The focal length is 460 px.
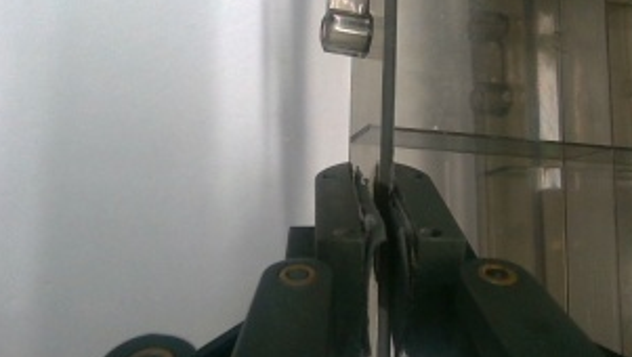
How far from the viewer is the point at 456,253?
0.244 feet

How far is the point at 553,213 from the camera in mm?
169

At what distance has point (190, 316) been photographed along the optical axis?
154 mm

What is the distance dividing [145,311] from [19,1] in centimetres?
11.0

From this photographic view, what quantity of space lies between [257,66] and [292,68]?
1.3 cm

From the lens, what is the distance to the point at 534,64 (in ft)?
0.568

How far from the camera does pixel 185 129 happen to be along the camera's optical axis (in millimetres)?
157

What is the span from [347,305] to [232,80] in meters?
0.106

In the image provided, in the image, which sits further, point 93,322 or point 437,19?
point 437,19

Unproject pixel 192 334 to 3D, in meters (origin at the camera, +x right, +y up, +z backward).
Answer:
(-0.041, -0.052, -0.154)

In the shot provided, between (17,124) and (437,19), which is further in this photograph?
(437,19)

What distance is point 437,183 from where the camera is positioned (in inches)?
6.50

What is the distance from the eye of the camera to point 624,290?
168 mm

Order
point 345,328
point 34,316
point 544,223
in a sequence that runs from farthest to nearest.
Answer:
1. point 544,223
2. point 34,316
3. point 345,328

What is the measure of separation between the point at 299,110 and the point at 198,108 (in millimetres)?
35

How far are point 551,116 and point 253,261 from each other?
0.124m

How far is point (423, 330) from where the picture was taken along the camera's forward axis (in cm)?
7.7

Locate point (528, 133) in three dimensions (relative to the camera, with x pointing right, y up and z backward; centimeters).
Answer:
(8.1, 1.7, -17.0)

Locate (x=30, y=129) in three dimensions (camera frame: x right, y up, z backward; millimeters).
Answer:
(-92, 16, -150)

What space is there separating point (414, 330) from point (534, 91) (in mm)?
130

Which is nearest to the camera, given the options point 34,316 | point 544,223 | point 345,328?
point 345,328

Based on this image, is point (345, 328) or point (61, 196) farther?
point (61, 196)

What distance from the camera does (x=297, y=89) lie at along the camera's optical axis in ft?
0.537
